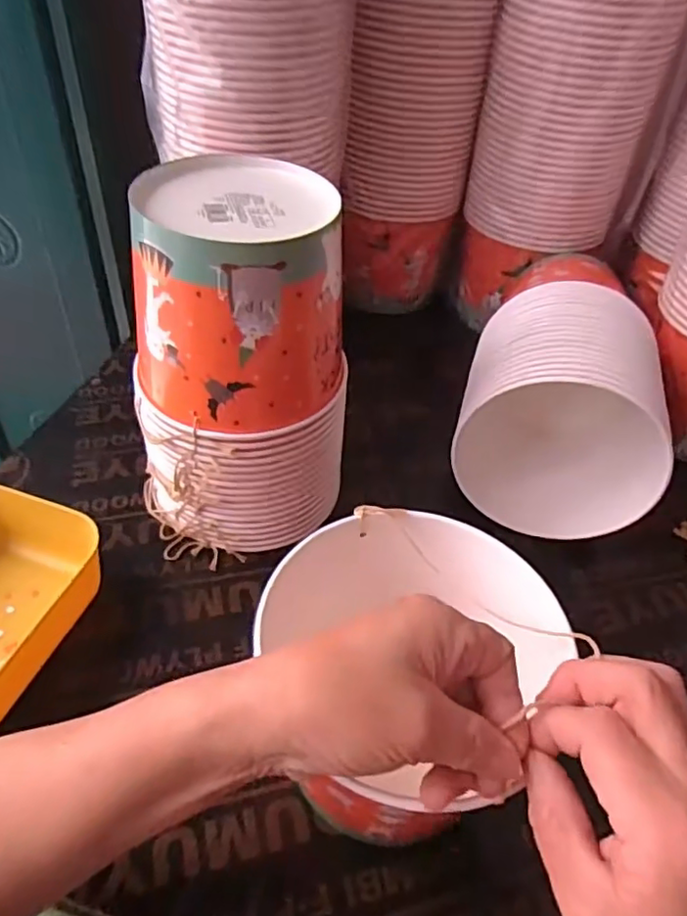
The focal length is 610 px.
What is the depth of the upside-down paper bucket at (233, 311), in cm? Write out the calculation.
Endpoints: (233, 154), (233, 434)
Real size ≈ 19.1 cm
Size in the image = 434 - 154 = 280 px
Distance = focal length × real size / size in the image = 610 × 19.1 / 280 = 41.6 cm
